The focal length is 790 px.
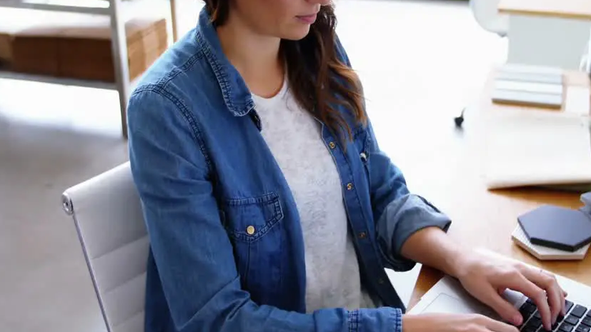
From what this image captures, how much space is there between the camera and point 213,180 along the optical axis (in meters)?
1.11

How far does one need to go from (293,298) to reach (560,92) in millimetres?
938

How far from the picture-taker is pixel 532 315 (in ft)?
3.57

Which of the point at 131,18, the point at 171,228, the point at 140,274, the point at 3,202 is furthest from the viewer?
the point at 131,18

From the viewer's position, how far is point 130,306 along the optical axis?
1.22m

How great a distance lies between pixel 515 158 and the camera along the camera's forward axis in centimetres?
154

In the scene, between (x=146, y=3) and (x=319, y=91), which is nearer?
(x=319, y=91)

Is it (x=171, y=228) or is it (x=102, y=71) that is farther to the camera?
(x=102, y=71)

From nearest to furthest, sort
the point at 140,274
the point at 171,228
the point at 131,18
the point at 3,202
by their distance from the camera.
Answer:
the point at 171,228
the point at 140,274
the point at 3,202
the point at 131,18

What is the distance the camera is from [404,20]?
4868 mm

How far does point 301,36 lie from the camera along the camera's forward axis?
1156mm

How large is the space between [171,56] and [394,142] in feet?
7.35

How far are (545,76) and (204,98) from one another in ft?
3.57

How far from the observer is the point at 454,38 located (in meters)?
4.56

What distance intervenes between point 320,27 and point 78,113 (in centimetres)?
265

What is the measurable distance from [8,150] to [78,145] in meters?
0.29

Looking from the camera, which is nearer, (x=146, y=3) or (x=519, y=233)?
(x=519, y=233)

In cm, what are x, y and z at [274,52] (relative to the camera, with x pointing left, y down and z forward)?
(3, -18, 125)

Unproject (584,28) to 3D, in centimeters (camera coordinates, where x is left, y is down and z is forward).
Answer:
(-107, -51, 289)

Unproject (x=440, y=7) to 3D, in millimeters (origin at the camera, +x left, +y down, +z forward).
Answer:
(-947, -1035, 5119)

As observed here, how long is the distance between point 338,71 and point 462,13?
3886mm

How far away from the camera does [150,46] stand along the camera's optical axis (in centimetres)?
368

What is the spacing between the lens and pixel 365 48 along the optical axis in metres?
4.41
